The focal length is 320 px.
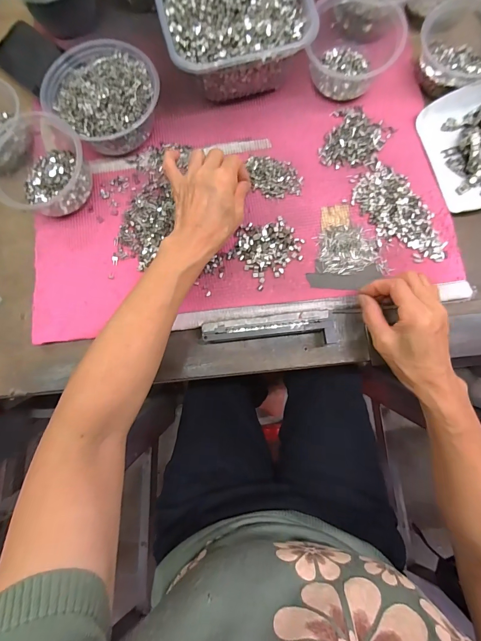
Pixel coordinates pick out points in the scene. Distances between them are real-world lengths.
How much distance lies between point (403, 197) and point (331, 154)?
0.10 m

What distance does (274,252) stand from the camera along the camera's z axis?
0.39m

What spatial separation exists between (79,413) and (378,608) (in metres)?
0.28

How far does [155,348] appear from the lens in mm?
312

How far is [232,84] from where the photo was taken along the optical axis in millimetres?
391

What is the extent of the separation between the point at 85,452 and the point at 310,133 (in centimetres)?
44.6

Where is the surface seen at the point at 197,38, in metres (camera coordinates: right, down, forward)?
(-0.049, -0.318, 0.357)

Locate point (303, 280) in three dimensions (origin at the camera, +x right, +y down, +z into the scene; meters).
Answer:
(0.077, -0.049, 0.386)

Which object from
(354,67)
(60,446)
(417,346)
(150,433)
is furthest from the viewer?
(150,433)

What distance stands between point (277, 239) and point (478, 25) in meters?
0.42

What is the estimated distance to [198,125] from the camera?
1.401 feet

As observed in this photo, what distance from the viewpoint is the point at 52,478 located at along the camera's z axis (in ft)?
0.76

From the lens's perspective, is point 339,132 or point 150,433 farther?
point 150,433

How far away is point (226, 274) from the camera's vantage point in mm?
389

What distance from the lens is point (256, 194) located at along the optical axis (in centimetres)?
40.5

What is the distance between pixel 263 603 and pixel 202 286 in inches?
12.02

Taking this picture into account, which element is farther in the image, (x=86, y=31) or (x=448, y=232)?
(x=86, y=31)

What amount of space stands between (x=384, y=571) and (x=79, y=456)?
11.00 inches

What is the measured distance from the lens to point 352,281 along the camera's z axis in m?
0.38

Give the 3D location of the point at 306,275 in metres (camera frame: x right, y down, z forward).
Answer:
(0.080, -0.055, 0.387)

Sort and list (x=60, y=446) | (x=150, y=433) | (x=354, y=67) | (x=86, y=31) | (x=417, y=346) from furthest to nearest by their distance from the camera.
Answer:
(x=150, y=433)
(x=86, y=31)
(x=354, y=67)
(x=417, y=346)
(x=60, y=446)

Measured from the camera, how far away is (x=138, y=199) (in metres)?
0.41

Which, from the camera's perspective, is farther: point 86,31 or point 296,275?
point 86,31
